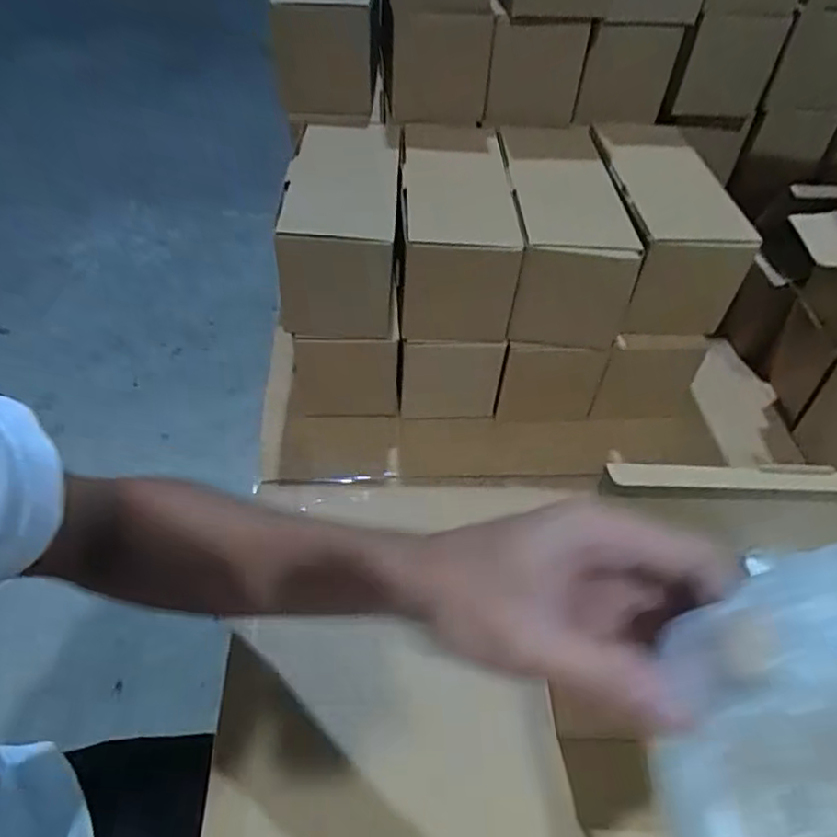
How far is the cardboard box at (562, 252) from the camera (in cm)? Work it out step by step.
Edges: (571, 127), (580, 348)
Physical size ≈ 21.1 cm
Apparent size = √((580 − 571)² + (348 − 127)²) = 221 px
Focal length ≈ 640 px
Distance from the camera = focal length × physical size ÷ apparent size = 640 × 21.1 ÷ 221 = 61.1 cm
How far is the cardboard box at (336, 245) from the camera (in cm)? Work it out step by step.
Edges: (340, 126), (331, 338)
Physical size ≈ 19.0 cm
Apparent size = √((340 − 331)² + (338 − 126)²) = 212 px
Distance from the camera = focal length × physical size ÷ apparent size = 640 × 19.0 ÷ 212 = 57.4 cm
